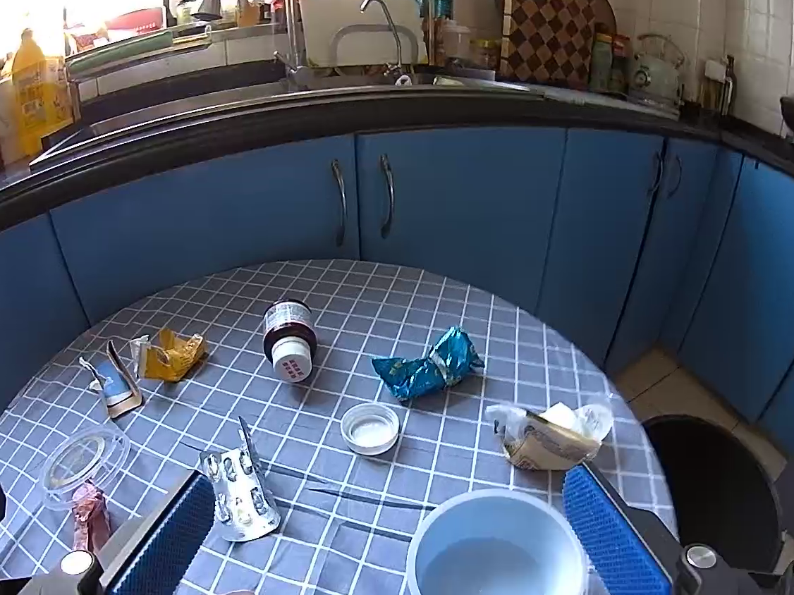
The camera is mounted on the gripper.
Is the breadth of the brown bottle seen at 288,335 smaller than 7.2 cm? Reply YES or NO.

YES

Hey, which is nearer the camera, the torn box seen at 111,385 or the crumpled bag seen at 552,434?

the crumpled bag

Pick the nearer of the silver blister pack seen at 242,493 and the blue cup seen at 496,572.

the blue cup

please estimate depth for the black bin seen at 714,488
A rough figure will do.

39 cm

I'd like to know the width of the white cap seen at 369,428. A rough figure will do.

4 cm

Quick one: depth of the teal foil wrapper seen at 426,364? A rough figure will do.

33 cm

What is the distance between the camera and the white cap seen at 369,428? A rough figure will do.

31 cm

